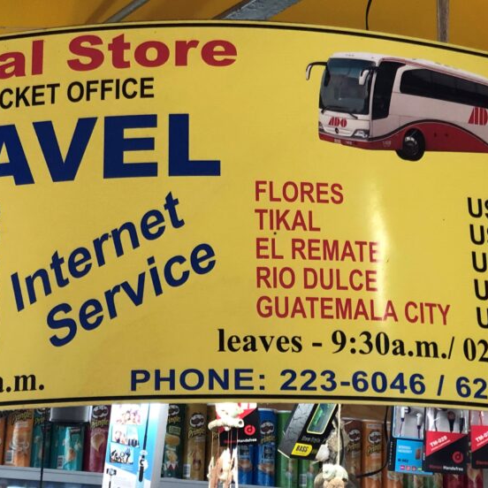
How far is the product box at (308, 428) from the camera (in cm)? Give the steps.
Edges: (320, 403), (297, 458)
True span across the line of sight ≈ 20.5 cm
Span in the image = √((320 - 297)² + (458 - 403)²) = 60 px
Focal length ≈ 1020 px
Depth = focal length × true span / span in the image = 1020 × 20.5 / 60 = 348.5 cm
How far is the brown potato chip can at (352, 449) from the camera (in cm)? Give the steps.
Edges: (353, 418), (353, 481)
True span across the line of sight ≈ 26.9 cm
Span in the image = 481 - 418 = 63 px
Depth = focal length × true span / span in the image = 1020 × 26.9 / 63 = 435.5 cm
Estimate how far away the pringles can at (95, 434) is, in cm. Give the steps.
Edges: (101, 405), (92, 471)
True span across the line of sight ≈ 28.8 cm
Span in the image = √((101 - 92)² + (471 - 405)²) = 67 px
Depth = focal length × true span / span in the image = 1020 × 28.8 / 67 = 438.4 cm
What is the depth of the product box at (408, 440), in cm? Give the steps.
Edges: (410, 406), (410, 474)
True span across the line of sight ≈ 27.4 cm
Span in the image = 474 - 406 = 68 px
Depth = focal length × true span / span in the image = 1020 × 27.4 / 68 = 411.0 cm
